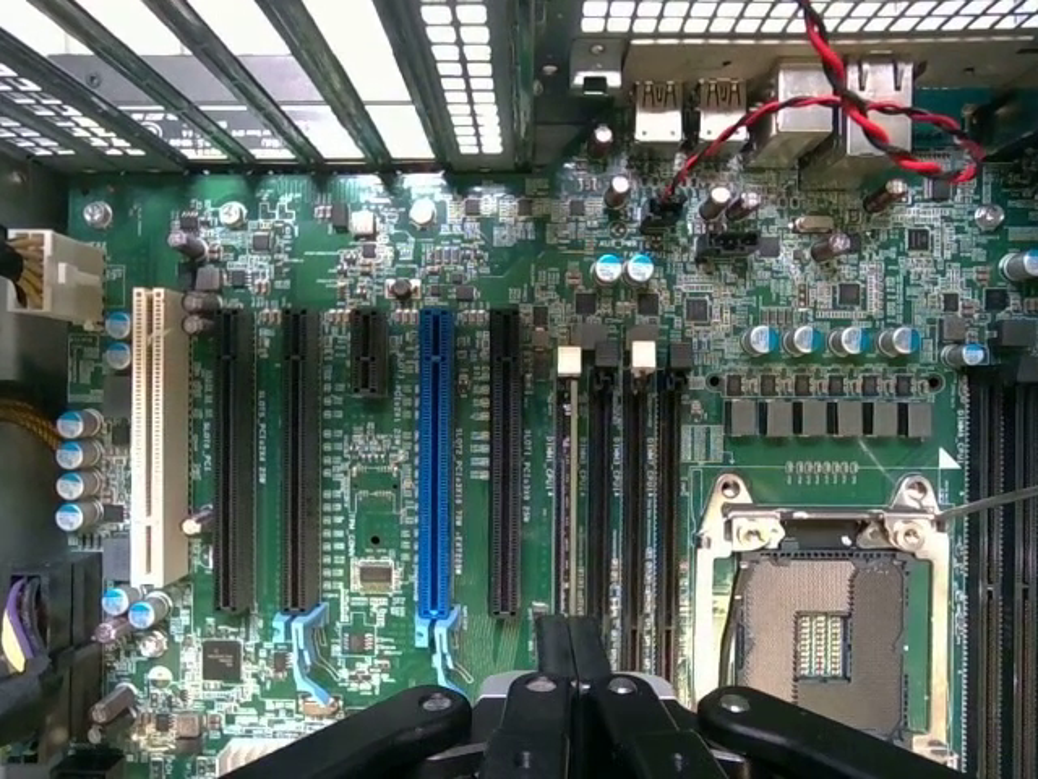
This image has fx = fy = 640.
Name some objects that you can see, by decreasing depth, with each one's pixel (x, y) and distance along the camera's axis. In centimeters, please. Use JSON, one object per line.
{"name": "black expansion slot", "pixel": [300, 468], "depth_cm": 19.1}
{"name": "black expansion slot", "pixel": [234, 440], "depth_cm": 19.0}
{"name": "cylindrical capacitor", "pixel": [86, 422], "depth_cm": 18.9}
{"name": "black expansion slot", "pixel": [506, 385], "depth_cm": 18.9}
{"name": "cylindrical capacitor", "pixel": [85, 453], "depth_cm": 18.9}
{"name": "cylindrical capacitor", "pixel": [115, 601], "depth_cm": 18.8}
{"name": "cylindrical capacitor", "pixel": [153, 609], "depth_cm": 18.7}
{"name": "cylindrical capacitor", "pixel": [75, 486], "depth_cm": 18.7}
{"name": "cylindrical capacitor", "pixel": [75, 516], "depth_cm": 18.7}
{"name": "cylindrical capacitor", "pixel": [1017, 266], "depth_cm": 18.6}
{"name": "cylindrical capacitor", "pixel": [607, 270], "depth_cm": 18.5}
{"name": "cylindrical capacitor", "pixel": [758, 341], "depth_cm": 18.5}
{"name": "cylindrical capacitor", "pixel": [638, 271], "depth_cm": 18.5}
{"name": "cylindrical capacitor", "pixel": [849, 341], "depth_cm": 18.4}
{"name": "cylindrical capacitor", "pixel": [617, 195], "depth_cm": 18.4}
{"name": "cylindrical capacitor", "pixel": [899, 341], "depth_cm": 18.4}
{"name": "cylindrical capacitor", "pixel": [717, 200], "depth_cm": 18.1}
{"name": "cylindrical capacitor", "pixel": [746, 203], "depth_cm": 18.1}
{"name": "white expansion slot", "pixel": [161, 351], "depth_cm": 18.0}
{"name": "cylindrical capacitor", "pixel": [892, 192], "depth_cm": 18.0}

